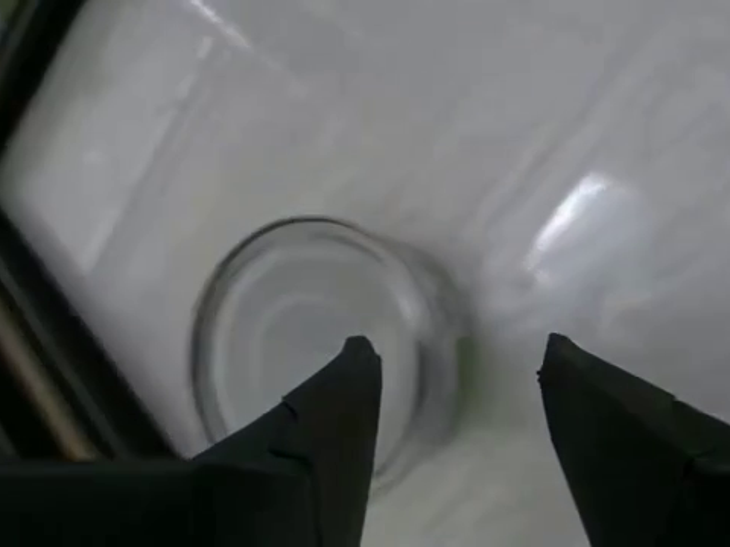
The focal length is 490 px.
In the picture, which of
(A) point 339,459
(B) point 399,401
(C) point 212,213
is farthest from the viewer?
(C) point 212,213

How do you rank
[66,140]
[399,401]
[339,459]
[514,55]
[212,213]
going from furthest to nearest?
[66,140]
[212,213]
[514,55]
[399,401]
[339,459]

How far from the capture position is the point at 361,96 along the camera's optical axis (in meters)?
0.21

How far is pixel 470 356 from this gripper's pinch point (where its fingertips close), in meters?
0.07

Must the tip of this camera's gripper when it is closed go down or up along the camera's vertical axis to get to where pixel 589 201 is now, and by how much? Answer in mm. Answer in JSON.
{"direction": "up", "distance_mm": 46}

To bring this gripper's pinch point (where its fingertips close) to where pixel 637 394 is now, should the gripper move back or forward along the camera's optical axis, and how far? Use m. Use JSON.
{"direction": "back", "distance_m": 0.036}

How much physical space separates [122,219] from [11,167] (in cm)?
8.7

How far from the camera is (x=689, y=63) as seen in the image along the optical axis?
6.46 inches

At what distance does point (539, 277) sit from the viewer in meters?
0.17

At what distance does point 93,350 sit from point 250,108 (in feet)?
0.44

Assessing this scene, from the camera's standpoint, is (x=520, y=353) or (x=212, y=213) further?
(x=212, y=213)

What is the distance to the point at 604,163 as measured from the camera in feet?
0.56

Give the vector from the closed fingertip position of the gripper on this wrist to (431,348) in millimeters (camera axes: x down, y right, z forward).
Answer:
(4, 0, 47)

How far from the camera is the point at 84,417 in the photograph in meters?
0.22

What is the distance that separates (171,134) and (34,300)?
0.334 ft

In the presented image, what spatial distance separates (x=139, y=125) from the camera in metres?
0.26

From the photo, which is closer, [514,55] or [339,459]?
[339,459]

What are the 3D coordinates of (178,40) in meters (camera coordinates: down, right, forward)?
(-0.117, -0.093, 0.256)

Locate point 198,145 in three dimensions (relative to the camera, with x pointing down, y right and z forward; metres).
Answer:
(-0.061, -0.078, 0.241)

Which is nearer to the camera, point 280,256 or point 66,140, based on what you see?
point 280,256

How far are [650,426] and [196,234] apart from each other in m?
0.21

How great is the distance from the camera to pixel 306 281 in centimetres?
16.8

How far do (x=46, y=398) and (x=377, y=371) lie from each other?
0.20 metres

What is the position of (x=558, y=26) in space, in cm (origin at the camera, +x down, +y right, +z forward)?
(-9.6, 7.5, 18.5)

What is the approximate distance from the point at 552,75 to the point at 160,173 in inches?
7.21

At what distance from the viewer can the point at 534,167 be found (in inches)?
7.07

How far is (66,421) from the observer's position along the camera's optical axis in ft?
0.73
